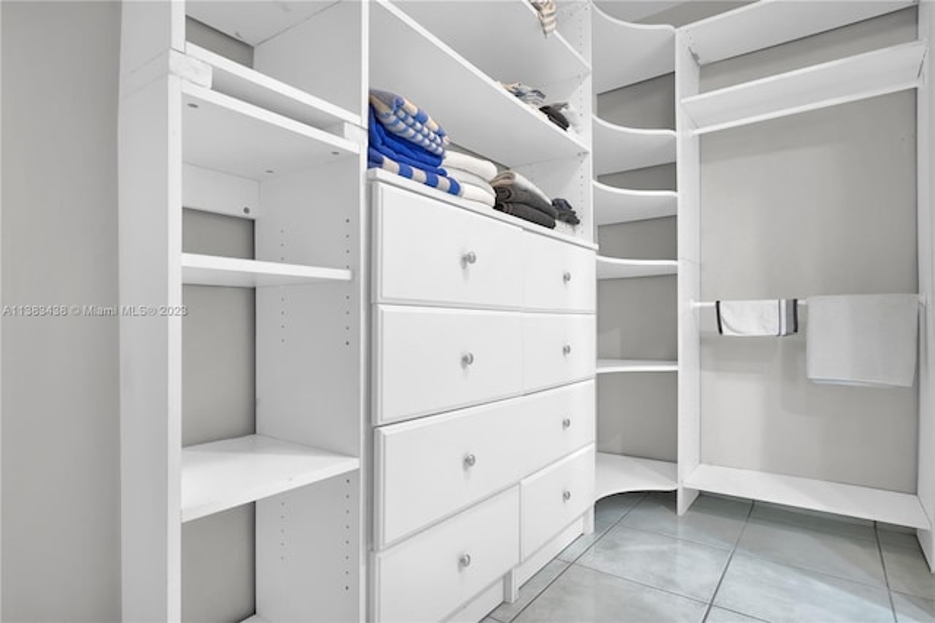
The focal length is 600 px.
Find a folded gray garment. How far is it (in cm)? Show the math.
Position in the image: (525, 199)
Endpoints: (494, 187), (557, 211)
Apparent size = √((557 − 494)² + (211 − 187)²) = 67 px
Real size ≈ 21.6 cm
Depth = focal length × real size / apparent size = 600 × 21.6 / 67 = 193.4 cm
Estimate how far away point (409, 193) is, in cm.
142.9
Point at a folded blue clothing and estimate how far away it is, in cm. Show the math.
Position in the image: (412, 171)
Endpoints: (367, 155), (460, 190)
Apparent size = √((460 − 367)² + (190 − 155)²) = 99 px
Real size ≈ 24.9 cm
Depth = focal length × real size / apparent size = 600 × 24.9 / 99 = 150.9 cm
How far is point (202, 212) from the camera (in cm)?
143.7
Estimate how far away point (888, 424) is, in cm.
229.3
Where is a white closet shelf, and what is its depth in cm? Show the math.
Position in the image: (810, 88)
Endpoints: (690, 114), (924, 59)
Apparent size = √((924 − 690)² + (114 − 59)²) = 240 px
Real size ≈ 92.7 cm
Depth = focal length × real size / apparent size = 600 × 92.7 / 240 = 231.8 cm
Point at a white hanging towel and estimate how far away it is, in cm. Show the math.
Position in the image: (862, 340)
Endpoints: (805, 342), (916, 337)
Apparent size = √((916 − 805)² + (342 − 337)²) = 111 px
Real size ≈ 40.5 cm
Depth = focal length × real size / apparent size = 600 × 40.5 / 111 = 218.9 cm
